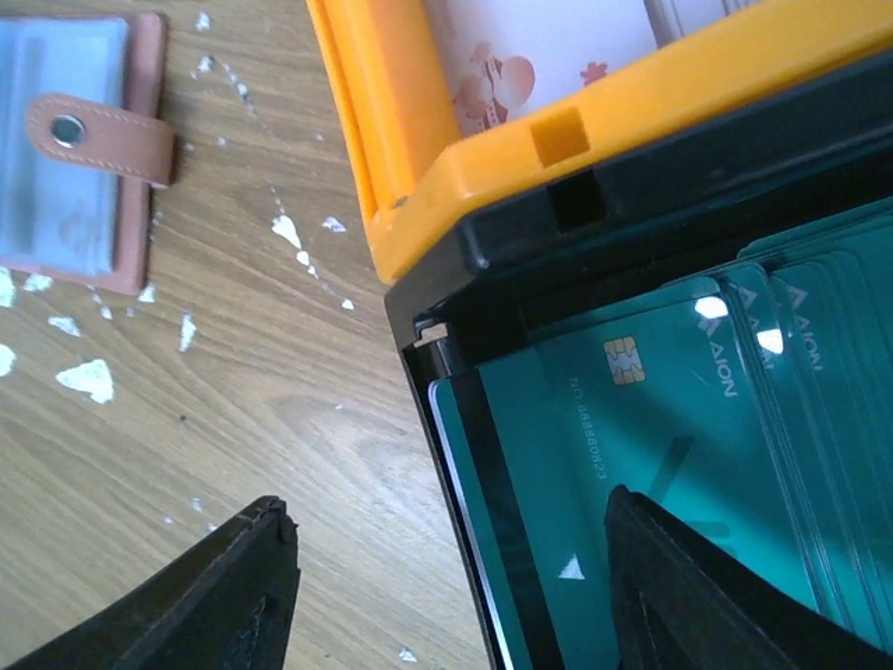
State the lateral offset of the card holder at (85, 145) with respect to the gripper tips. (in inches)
left 4.7
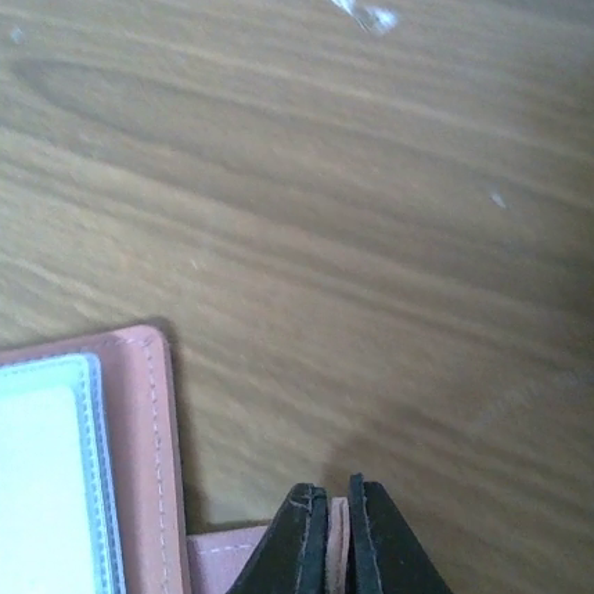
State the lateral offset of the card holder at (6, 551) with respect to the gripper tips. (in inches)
left 2.5
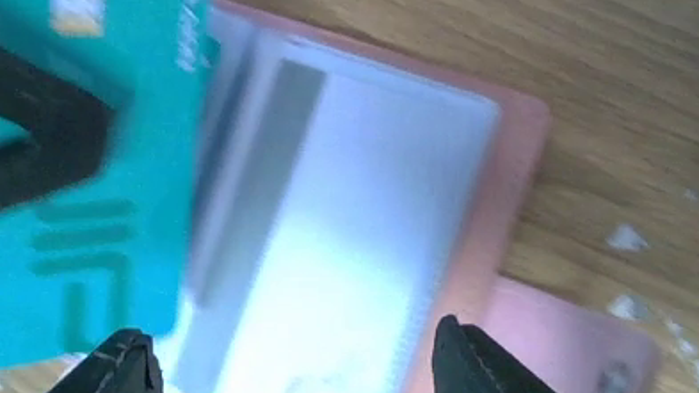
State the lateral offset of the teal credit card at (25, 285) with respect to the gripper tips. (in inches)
left 2.1
